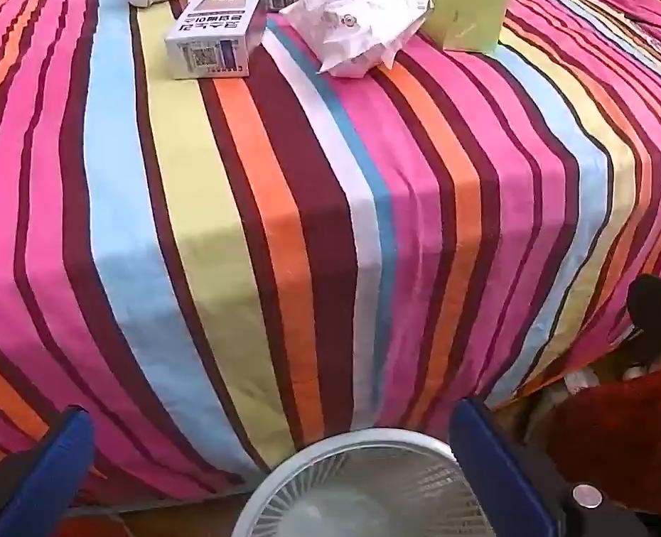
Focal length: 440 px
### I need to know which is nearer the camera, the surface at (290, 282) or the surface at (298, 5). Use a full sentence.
Between the surface at (290, 282) and the surface at (298, 5), the one more in the foreground is the surface at (290, 282).

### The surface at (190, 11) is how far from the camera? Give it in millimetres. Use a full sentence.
In this image, the depth of the surface at (190, 11) is roughly 233mm.

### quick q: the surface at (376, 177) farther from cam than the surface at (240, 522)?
no

